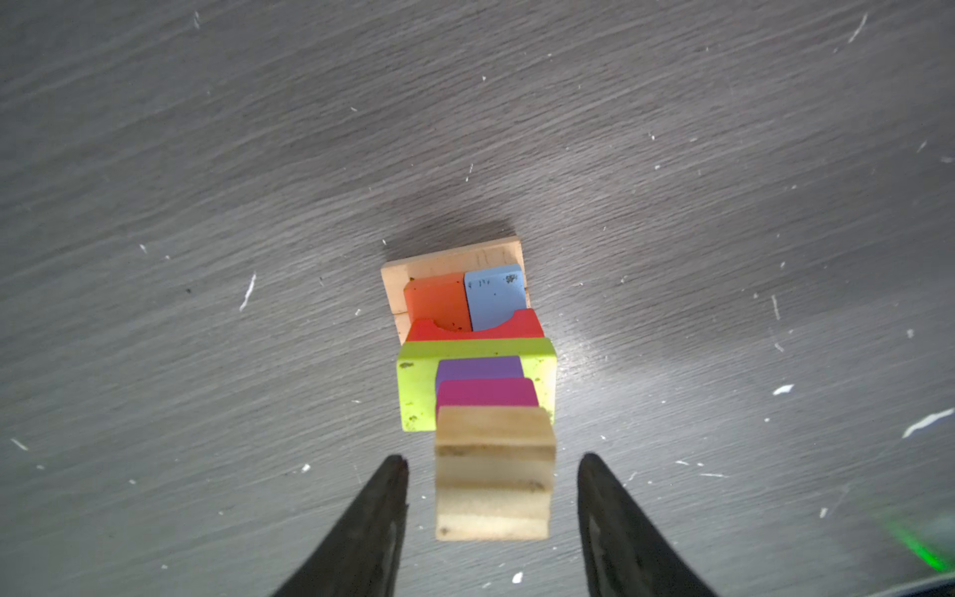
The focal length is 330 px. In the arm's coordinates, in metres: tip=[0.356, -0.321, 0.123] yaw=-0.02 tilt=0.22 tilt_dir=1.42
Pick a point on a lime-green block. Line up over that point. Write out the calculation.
Lime-green block: pixel (419, 357)
Where the gripper would land: (484, 479)
Offset right in the picture ≈ -0.022 m
Offset up in the picture ≈ 0.019 m
Picture right, in the arm's axes = (cos(yaw), sin(yaw)) = (cos(-0.02), sin(-0.02)) = (1.000, -0.020)
Picture up, in the arm's axes = (-sin(yaw), cos(yaw)) = (0.020, 1.000)
Move = offset right * picture right + offset up * picture up = -0.022 * (1.000, -0.020) + 0.019 * (0.020, 1.000) = (-0.022, 0.019) m
New position = tip + move = (0.356, -0.321) + (-0.022, 0.019) = (0.334, -0.302) m
Length of the move = sqrt((-0.022)^2 + 0.019^2) = 0.029 m
Already lined up (within 0.02 m)? 0.029 >= 0.02, so no
